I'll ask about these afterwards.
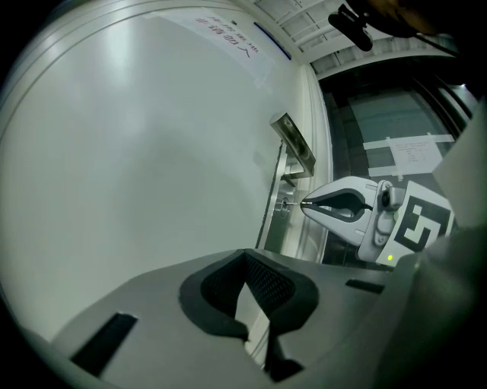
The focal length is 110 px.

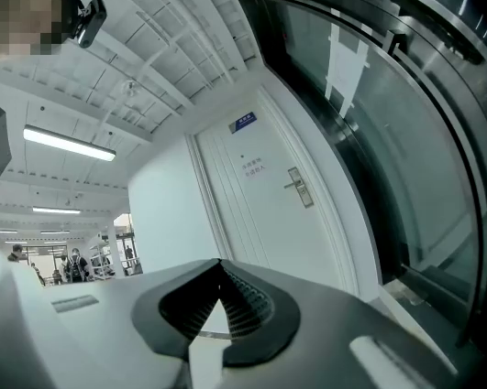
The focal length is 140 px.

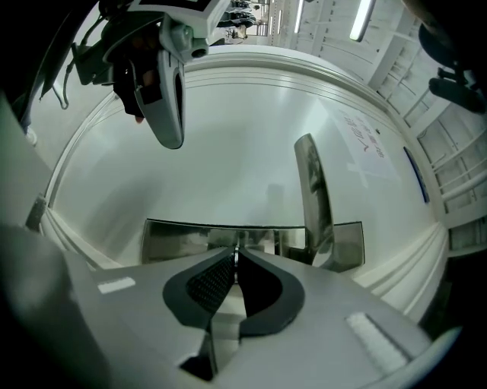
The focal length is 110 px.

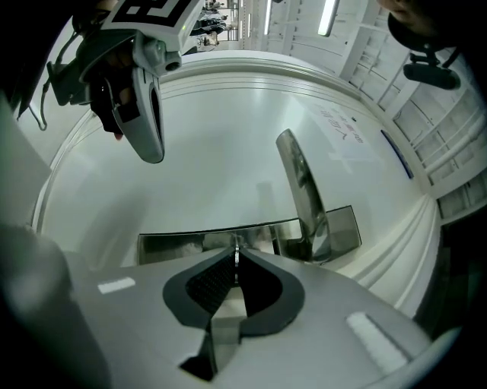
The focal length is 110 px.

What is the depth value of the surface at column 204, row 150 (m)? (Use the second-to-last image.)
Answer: 0.185 m
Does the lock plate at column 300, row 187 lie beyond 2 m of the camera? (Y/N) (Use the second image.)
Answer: N
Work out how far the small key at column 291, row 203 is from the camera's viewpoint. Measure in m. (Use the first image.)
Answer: 0.229 m
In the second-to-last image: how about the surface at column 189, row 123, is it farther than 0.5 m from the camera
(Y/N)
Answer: N
